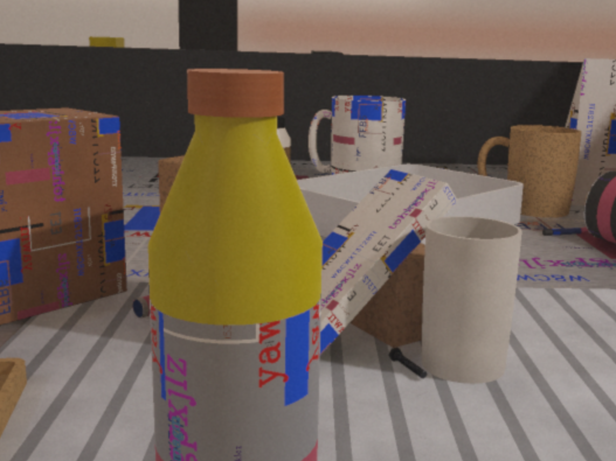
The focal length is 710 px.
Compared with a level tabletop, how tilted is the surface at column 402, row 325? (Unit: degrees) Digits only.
90

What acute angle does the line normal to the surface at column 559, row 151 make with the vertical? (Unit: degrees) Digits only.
89

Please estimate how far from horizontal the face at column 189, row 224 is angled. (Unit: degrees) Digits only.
67

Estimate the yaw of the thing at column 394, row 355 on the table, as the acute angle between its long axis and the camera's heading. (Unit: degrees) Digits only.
26

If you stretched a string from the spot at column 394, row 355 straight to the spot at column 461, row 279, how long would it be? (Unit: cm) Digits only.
7.4

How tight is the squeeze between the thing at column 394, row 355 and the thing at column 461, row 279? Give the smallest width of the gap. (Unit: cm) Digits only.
0.6

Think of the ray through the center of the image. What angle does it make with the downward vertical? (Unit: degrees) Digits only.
75

